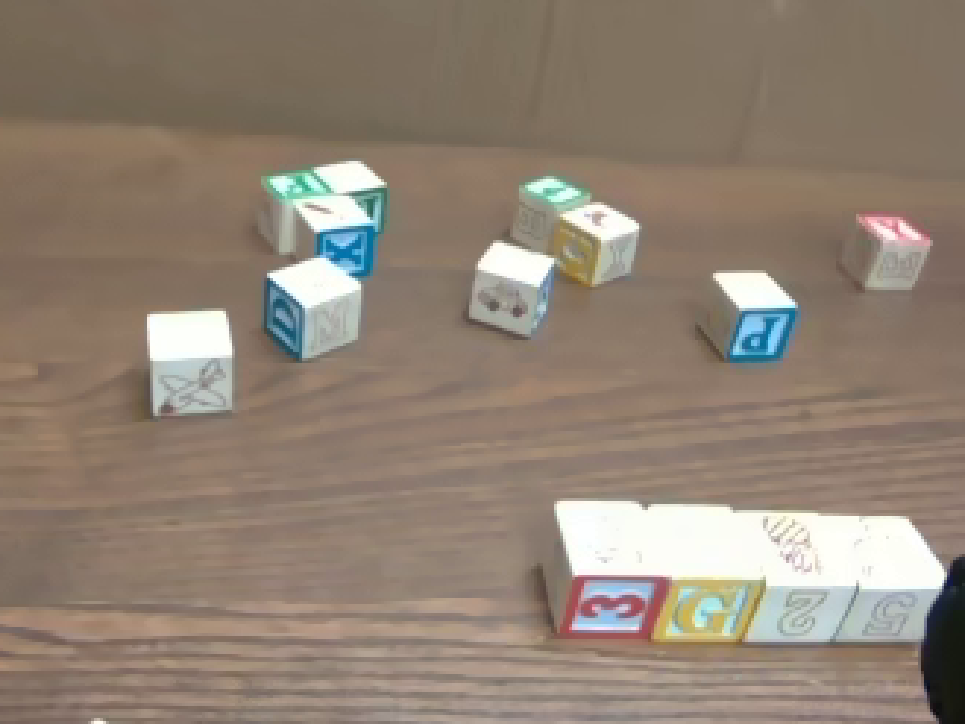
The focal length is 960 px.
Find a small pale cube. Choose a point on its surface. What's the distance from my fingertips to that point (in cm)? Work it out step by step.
Where the fingertips would meet: pixel (406, 610), depth ≈ 9.5 cm
Small pale cube: pixel (508, 303), depth ≈ 44.0 cm
Forward = object depth − fingertip depth = 44.0 − 9.5 = 34.5 cm
Right of the fingertips ≈ 4.4 cm
Down from the fingertips ≈ -2.0 cm
Total distance = √(forward² + right² + down²) = √(34.5² + 4.4² + (-2.0)²) = 34.8 cm
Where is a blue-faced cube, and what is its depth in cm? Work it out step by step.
Location: (749, 318)
Edges: (702, 316), (796, 316)
Apparent size = 796 − 702 = 94 px
Actual size ≈ 4.2 cm
Distance from the camera = focal length × actual size ÷ apparent size = 960 × 4.2 ÷ 94 = 42.9 cm
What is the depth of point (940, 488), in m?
0.38
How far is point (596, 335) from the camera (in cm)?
45.3
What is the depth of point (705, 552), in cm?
29.9
